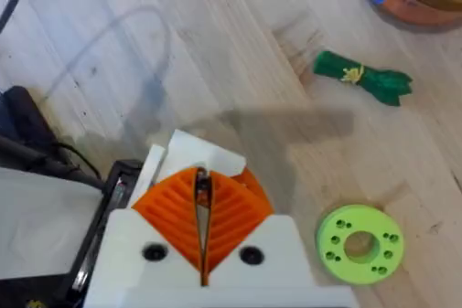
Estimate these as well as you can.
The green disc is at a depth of 37.3 cm.
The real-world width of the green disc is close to 9.1 cm.
